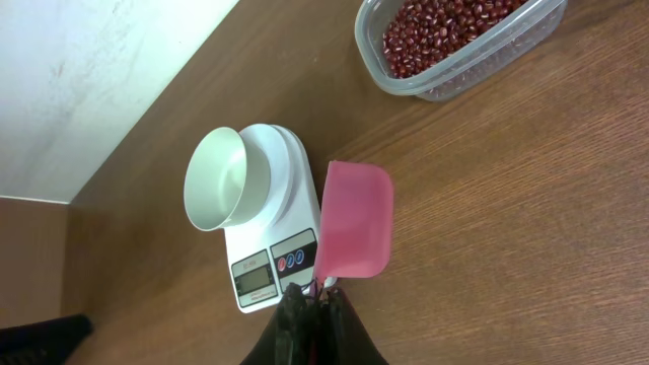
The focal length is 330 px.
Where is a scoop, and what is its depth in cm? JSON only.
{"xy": [352, 257], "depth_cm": 10.3}
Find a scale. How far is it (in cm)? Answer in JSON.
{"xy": [271, 243], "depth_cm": 38.2}
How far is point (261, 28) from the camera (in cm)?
52.4
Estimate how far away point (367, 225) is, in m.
0.10
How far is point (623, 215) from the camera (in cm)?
21.5
